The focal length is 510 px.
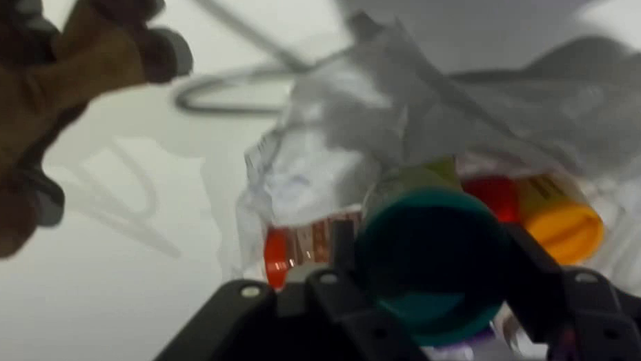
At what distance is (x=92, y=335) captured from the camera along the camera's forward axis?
43.4 centimetres

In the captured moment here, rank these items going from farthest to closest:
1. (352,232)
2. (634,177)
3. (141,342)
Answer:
(141,342) → (634,177) → (352,232)

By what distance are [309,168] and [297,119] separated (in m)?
0.049

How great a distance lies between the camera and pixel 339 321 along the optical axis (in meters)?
0.101

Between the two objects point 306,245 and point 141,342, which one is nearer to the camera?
point 306,245

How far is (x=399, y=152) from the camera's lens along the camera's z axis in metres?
0.304

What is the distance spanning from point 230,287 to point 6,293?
0.369 meters

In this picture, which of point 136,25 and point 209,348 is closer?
point 209,348

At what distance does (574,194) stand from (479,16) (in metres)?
0.128

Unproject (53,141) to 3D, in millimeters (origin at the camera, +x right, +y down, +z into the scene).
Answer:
(-172, -25, 332)

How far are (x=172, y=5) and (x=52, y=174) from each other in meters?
0.147

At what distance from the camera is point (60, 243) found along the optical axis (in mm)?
378

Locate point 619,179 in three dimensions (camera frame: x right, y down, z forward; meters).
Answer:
(0.185, 0.000, 0.307)

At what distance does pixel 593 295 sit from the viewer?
11.5 centimetres

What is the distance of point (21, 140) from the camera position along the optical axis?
0.275 metres

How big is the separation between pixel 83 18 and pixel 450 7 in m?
0.200

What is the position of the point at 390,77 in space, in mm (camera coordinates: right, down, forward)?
(38, -55, 270)

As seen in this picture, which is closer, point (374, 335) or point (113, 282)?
point (374, 335)

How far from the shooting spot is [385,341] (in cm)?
9.3

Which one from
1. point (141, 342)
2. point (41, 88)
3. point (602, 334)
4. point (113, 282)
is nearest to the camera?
point (602, 334)

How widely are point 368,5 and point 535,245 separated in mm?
191

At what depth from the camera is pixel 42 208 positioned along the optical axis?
35.9 centimetres

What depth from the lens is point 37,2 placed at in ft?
0.936
